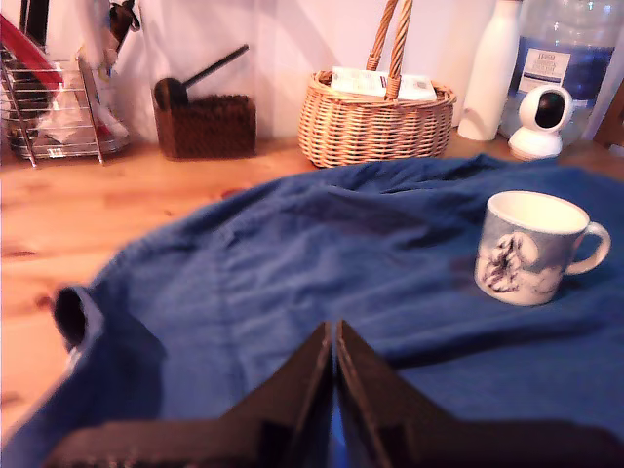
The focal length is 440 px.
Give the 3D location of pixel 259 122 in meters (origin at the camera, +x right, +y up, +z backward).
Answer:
(-0.095, 0.200, -0.757)

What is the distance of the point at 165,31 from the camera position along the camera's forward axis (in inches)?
25.50

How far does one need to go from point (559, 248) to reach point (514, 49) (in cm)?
52.5

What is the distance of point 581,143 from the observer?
2.784 feet

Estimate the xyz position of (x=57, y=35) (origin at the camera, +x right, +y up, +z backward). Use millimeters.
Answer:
(-330, 259, -564)

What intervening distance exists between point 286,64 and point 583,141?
0.590 m

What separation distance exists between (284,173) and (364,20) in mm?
295

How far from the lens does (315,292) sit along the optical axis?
15.27 inches

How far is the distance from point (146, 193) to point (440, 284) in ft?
1.228

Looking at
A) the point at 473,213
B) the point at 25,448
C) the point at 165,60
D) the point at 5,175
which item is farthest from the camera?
the point at 165,60

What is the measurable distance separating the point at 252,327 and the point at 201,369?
0.053 meters

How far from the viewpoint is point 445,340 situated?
1.078 ft

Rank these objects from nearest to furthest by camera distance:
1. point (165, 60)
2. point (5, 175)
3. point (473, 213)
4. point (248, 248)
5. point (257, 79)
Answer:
1. point (248, 248)
2. point (473, 213)
3. point (5, 175)
4. point (165, 60)
5. point (257, 79)

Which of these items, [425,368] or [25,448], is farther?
[425,368]

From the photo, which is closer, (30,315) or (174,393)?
(174,393)

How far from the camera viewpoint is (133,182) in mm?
585

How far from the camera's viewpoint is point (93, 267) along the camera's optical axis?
41.7 centimetres

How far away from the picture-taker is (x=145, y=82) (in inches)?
26.62

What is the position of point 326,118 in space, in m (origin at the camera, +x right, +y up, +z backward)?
(0.015, 0.163, -0.597)

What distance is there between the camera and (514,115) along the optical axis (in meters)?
0.810

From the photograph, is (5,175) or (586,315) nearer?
(586,315)

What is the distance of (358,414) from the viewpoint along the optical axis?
0.086m

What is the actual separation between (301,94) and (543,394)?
1.957 feet
